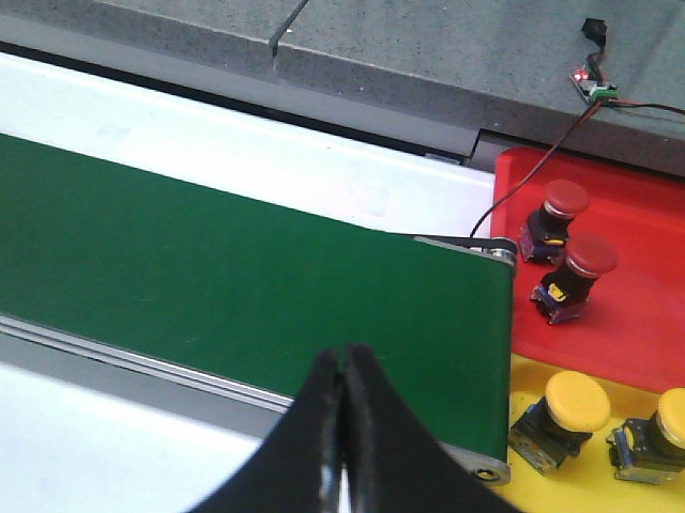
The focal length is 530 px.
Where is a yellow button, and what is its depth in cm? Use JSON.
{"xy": [579, 405], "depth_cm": 31.0}
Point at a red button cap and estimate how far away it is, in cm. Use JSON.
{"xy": [564, 195], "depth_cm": 43.5}
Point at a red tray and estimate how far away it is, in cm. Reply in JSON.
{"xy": [626, 341], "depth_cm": 43.4}
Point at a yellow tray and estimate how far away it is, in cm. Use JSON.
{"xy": [583, 486], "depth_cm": 35.4}
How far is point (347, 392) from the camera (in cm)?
9.2
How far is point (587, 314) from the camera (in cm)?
44.7
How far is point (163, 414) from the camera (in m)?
0.36
